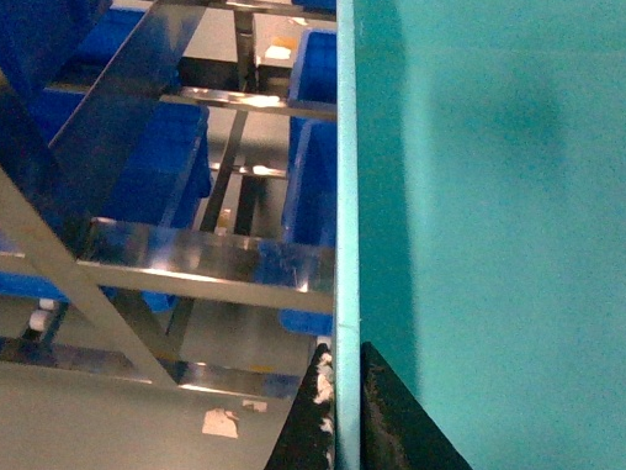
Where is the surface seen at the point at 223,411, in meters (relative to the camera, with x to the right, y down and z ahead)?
(-0.158, 0.310, 0.857)

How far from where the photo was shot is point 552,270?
0.191 m

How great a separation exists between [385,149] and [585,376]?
0.113m

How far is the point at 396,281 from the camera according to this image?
7.27 inches

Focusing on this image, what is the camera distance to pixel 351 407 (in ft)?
0.259

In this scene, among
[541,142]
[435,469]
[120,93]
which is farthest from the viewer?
[120,93]

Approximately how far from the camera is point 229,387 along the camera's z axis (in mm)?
658

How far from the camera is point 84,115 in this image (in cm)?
35.2

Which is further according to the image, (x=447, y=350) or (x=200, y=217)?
(x=200, y=217)

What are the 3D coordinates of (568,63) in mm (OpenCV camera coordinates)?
(113, -76, 224)

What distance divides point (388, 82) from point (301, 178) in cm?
49.0

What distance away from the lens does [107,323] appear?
1.418 feet

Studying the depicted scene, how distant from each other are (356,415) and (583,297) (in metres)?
0.144

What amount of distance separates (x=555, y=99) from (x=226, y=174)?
0.802 metres

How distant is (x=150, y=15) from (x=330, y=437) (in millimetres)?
488

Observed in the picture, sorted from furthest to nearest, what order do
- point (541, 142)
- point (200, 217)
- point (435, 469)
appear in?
point (200, 217), point (541, 142), point (435, 469)

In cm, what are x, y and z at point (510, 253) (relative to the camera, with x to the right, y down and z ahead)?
(7.6, 0.7, 19.4)

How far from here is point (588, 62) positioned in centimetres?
22.5

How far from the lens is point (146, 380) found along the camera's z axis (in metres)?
0.684

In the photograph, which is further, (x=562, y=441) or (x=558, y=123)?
(x=558, y=123)

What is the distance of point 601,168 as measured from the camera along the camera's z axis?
8.17 inches

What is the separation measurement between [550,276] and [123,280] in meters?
0.267

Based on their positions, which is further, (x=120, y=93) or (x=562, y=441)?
(x=120, y=93)
